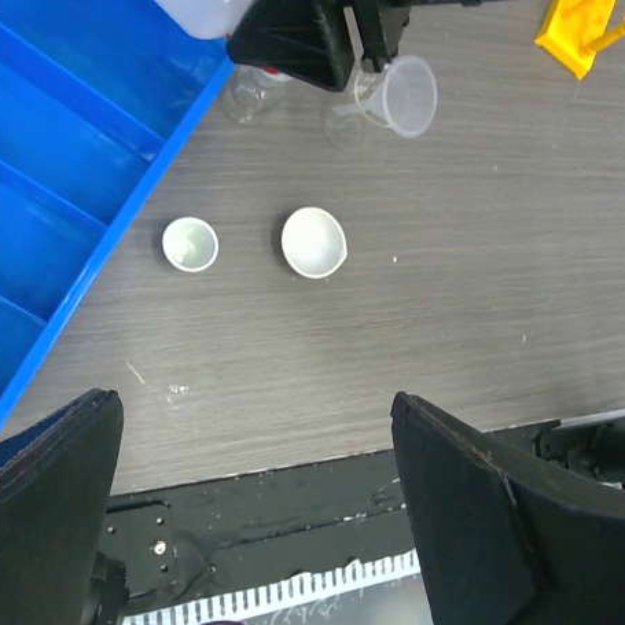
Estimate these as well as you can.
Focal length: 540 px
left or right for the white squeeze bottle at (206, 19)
Left.
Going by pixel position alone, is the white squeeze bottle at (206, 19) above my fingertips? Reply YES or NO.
YES.
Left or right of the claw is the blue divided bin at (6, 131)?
Left.
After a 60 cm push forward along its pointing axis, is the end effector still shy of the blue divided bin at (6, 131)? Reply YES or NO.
NO.
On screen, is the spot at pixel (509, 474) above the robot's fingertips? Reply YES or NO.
NO.
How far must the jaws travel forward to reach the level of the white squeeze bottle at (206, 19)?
About 22.8 cm.
